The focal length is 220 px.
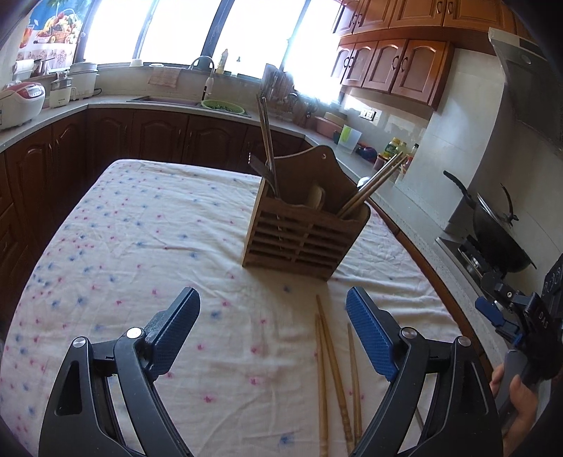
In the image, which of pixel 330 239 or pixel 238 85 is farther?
pixel 238 85

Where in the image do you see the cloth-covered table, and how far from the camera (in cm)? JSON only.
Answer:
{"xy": [141, 239], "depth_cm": 28.6}

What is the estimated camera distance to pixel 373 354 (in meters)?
0.075

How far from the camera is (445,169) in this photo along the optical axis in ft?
2.238

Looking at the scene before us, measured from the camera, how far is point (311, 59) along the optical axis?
1537 millimetres

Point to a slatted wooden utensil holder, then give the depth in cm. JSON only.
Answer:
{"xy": [303, 232], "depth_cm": 28.4}

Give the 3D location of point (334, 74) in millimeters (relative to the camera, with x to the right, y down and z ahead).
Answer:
(548, -1337, 1449)

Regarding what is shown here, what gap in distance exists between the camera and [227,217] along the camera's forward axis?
400mm

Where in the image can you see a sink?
(165,101)

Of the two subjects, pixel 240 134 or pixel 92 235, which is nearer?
pixel 92 235

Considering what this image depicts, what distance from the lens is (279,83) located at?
52.78 inches

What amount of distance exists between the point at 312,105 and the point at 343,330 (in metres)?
1.704

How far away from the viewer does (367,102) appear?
1492mm

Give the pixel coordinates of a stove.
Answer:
[469, 256]

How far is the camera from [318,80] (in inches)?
65.27

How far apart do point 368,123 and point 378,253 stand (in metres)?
1.478

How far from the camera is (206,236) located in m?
0.339

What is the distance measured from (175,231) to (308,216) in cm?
20.7

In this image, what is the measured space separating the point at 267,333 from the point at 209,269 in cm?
11.7

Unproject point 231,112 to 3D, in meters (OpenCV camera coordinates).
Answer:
(-0.247, -0.748, 1.217)

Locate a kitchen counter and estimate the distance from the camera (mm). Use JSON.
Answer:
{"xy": [387, 200], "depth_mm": 671}

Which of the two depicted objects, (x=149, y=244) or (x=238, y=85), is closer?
(x=149, y=244)
